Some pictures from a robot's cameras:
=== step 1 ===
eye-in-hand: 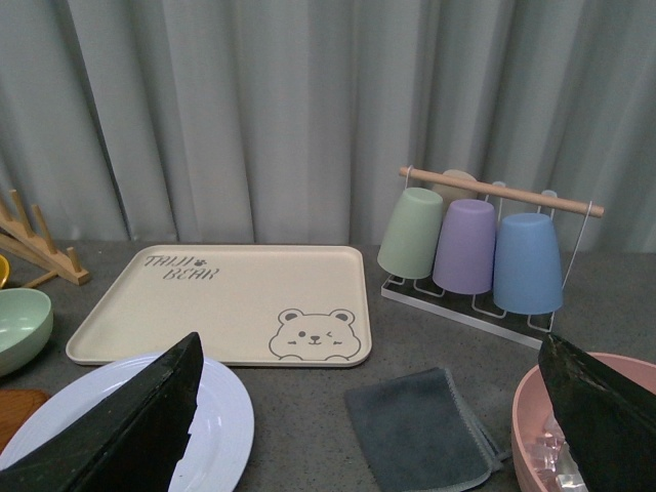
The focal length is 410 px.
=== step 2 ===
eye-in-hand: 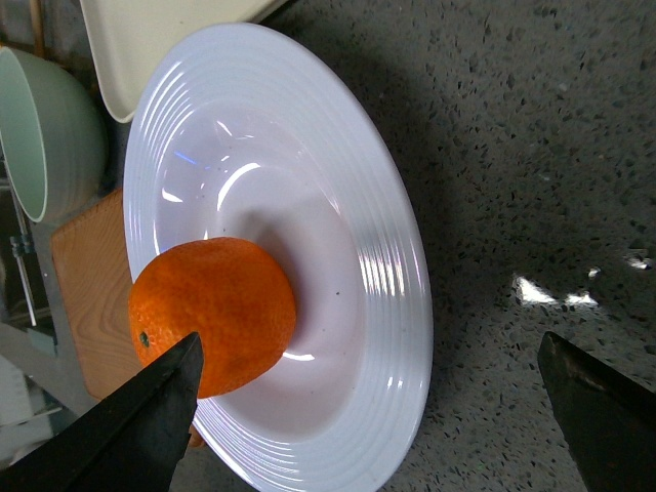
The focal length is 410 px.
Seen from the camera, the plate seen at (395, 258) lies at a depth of 12.8cm.
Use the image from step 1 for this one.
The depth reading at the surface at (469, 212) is 49.2cm.
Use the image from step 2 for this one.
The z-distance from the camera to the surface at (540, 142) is 12.1cm.
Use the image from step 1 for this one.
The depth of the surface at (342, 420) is 42.3cm.
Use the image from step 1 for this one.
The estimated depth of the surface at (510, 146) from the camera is 68.4cm.
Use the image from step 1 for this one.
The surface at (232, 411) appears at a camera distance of 40.2cm.
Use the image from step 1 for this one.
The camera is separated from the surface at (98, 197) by 71.3cm.
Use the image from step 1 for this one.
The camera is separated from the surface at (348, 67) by 61.1cm.
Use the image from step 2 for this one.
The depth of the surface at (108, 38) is 30.0cm.
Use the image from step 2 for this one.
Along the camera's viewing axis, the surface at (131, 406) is 7.3cm out.
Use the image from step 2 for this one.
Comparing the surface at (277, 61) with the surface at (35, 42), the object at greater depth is the surface at (35, 42).
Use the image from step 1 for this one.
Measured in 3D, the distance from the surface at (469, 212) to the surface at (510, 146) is 26.8cm.
